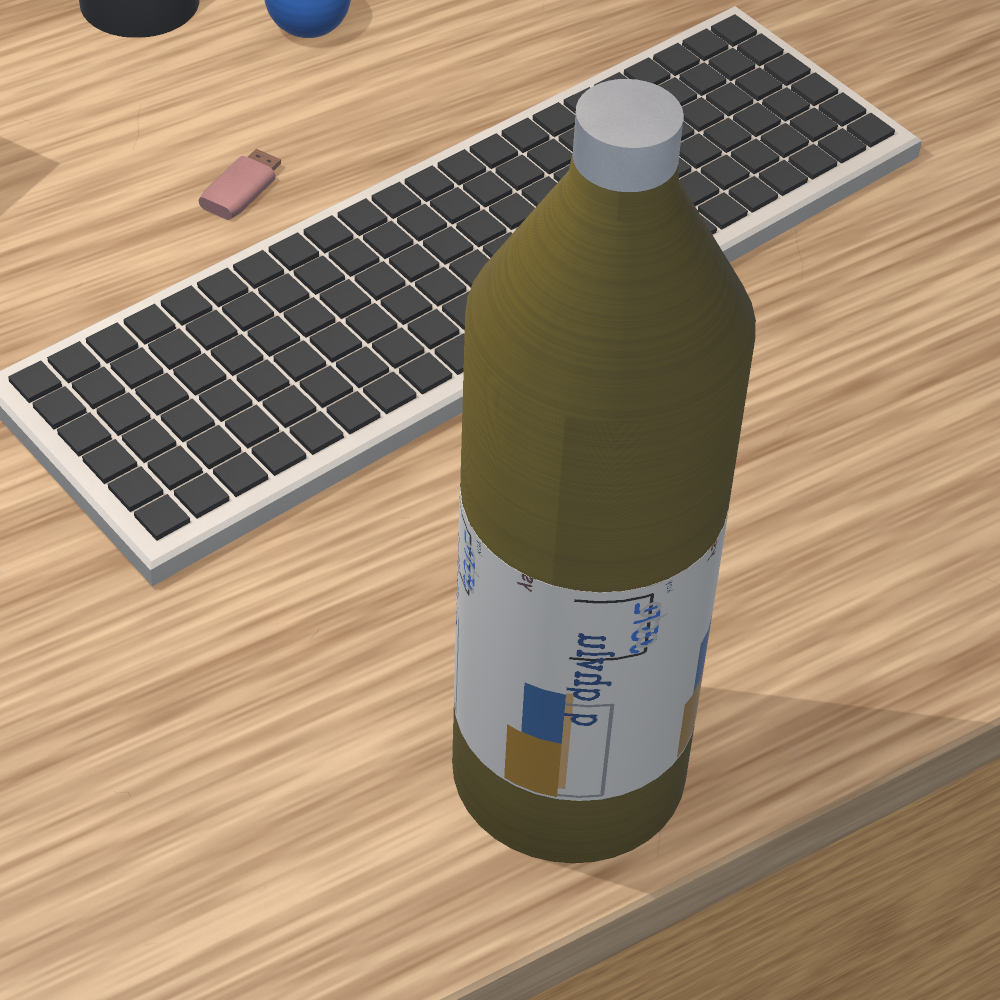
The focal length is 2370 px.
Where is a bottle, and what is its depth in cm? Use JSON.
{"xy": [594, 491], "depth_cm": 71.1}
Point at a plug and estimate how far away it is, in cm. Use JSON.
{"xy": [239, 184], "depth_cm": 109.1}
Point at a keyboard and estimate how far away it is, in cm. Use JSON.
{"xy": [384, 300], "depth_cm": 103.0}
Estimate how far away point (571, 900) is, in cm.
85.2
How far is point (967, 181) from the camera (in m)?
1.121
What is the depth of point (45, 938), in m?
0.834
